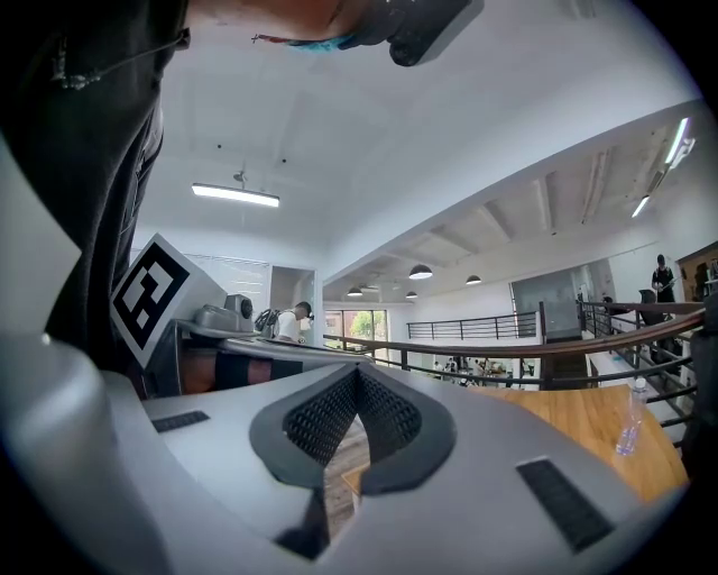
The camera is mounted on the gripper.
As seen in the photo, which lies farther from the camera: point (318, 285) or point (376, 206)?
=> point (318, 285)
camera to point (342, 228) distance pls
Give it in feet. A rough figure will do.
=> 10
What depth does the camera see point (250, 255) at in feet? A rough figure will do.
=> 9
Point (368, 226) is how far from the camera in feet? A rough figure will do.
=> 8
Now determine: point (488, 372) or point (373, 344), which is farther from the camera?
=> point (488, 372)
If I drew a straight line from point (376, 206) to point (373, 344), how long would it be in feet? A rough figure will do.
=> 6
